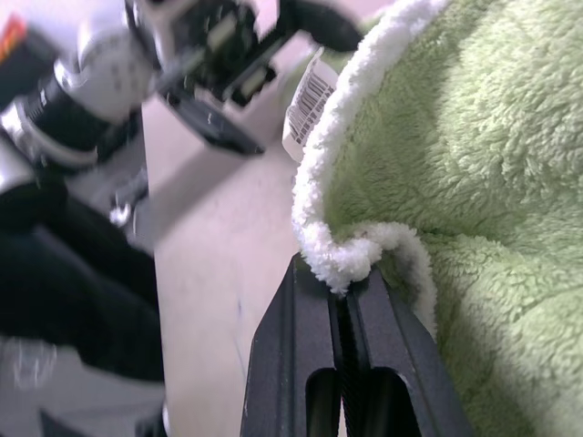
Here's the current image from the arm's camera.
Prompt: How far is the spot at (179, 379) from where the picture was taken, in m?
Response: 0.214 m.

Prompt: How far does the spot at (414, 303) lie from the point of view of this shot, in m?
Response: 0.081 m.

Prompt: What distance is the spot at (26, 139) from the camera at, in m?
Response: 0.266 m.

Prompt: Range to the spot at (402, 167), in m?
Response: 0.084 m.

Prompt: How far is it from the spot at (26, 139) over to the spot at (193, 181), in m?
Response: 0.125 m.

